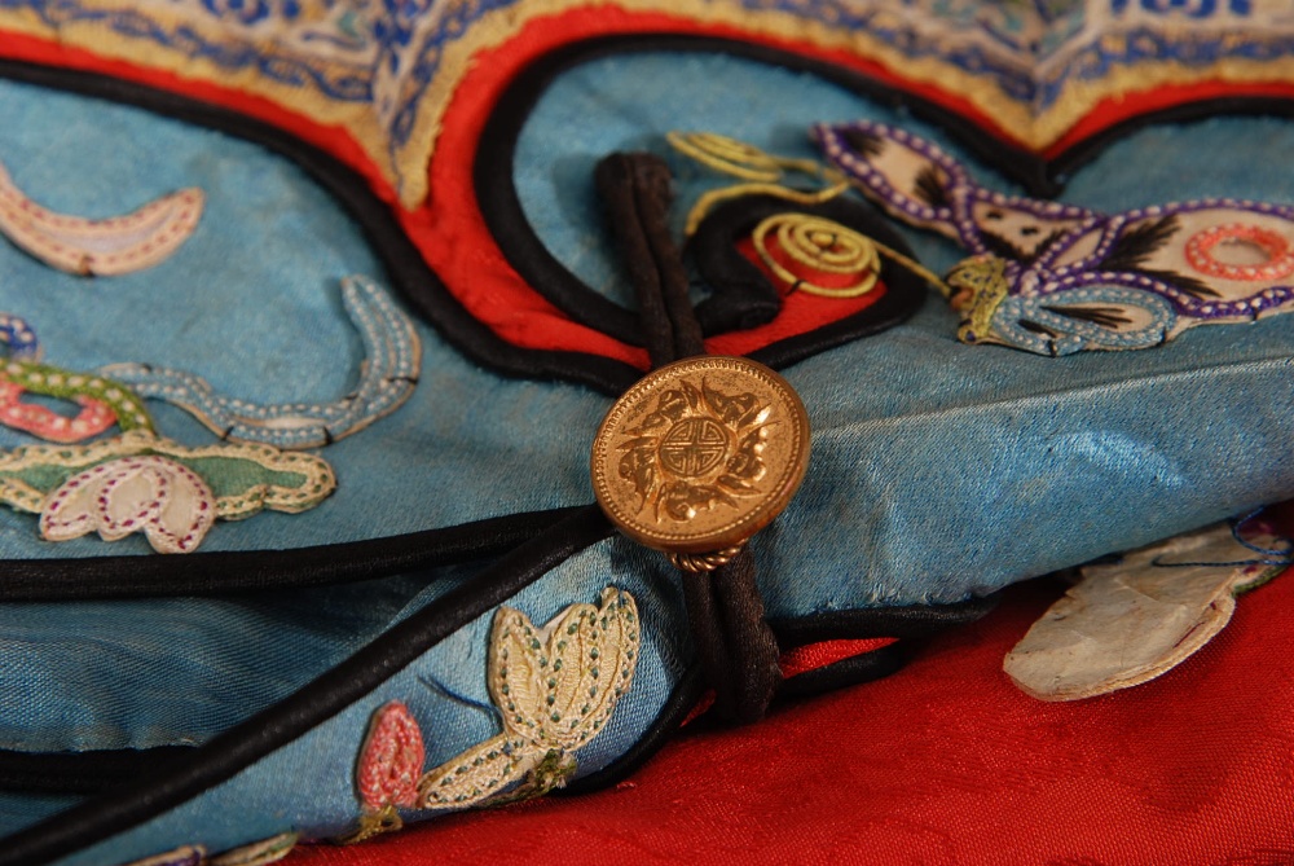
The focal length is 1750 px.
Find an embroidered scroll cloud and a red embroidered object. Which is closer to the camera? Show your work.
Embroidered scroll cloud: pixel (304, 418), depth ≈ 18.5 cm
Red embroidered object: pixel (390, 759), depth ≈ 14.6 cm
Compare the depths: 14.6 < 18.5
Closer: red embroidered object
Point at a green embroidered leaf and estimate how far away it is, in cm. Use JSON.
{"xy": [542, 700], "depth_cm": 15.0}
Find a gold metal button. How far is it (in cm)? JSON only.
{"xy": [701, 456], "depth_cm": 15.1}
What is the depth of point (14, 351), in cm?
19.5
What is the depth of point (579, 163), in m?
0.202
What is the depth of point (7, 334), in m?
0.195
